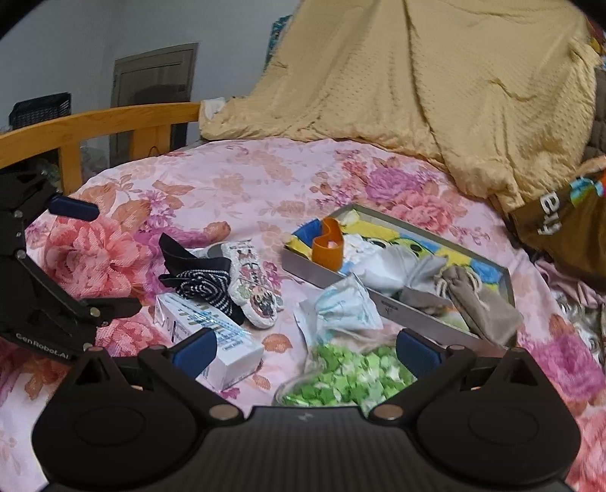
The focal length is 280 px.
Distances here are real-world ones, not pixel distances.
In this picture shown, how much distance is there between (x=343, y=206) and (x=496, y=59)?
0.873 meters

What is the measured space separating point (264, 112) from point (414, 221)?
598 millimetres

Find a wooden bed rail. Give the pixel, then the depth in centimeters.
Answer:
[95,125], 38.7 centimeters

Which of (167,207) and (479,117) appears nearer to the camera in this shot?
(167,207)

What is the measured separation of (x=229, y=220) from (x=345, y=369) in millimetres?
279

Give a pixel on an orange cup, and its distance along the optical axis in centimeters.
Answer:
(328,246), 39.3 centimeters

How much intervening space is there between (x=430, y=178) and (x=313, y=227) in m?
0.383

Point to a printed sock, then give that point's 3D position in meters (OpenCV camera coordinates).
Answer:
[258, 291], at (-0.051, 0.031, 0.295)

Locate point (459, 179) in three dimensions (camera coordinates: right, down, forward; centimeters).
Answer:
(37.3, -20.2, 59.2)

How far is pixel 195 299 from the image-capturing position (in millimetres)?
275

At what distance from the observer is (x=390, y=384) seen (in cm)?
21.4

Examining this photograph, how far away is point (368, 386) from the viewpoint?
213mm

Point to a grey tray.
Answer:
(383,307)

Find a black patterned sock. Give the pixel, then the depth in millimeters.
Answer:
(205, 284), 258 millimeters

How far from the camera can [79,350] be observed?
0.104 metres

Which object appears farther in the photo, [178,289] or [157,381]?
[178,289]

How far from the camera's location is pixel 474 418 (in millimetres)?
44

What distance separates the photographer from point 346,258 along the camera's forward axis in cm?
41.0

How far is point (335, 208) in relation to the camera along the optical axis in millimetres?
582

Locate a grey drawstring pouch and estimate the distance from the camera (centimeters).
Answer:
[481,303], 31.4 centimeters

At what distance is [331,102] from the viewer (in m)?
0.743

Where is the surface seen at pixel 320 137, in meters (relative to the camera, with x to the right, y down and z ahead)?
(0.039, -0.344, 0.722)

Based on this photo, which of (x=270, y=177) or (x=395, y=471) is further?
(x=270, y=177)
